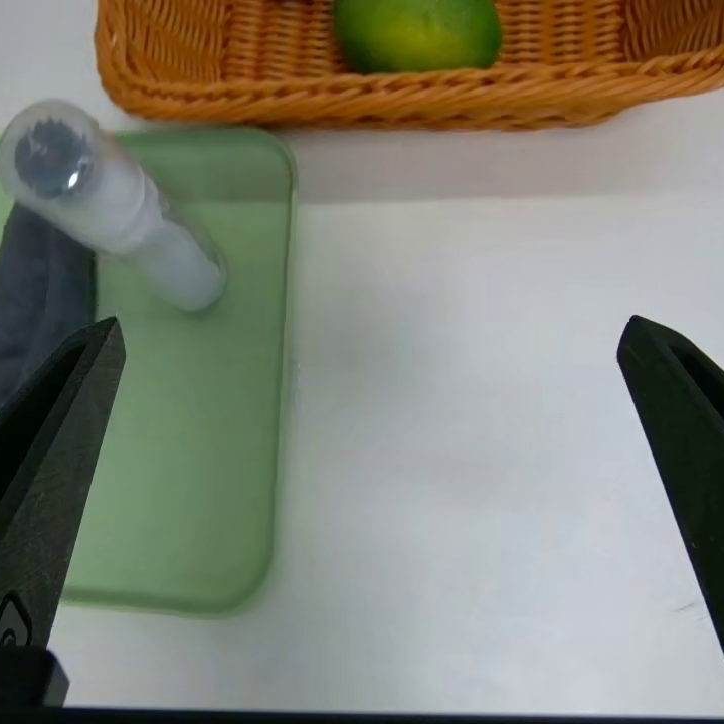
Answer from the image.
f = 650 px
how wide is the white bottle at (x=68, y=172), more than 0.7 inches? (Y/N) Y
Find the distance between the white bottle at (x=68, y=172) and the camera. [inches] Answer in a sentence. Its depth is about 9 inches.
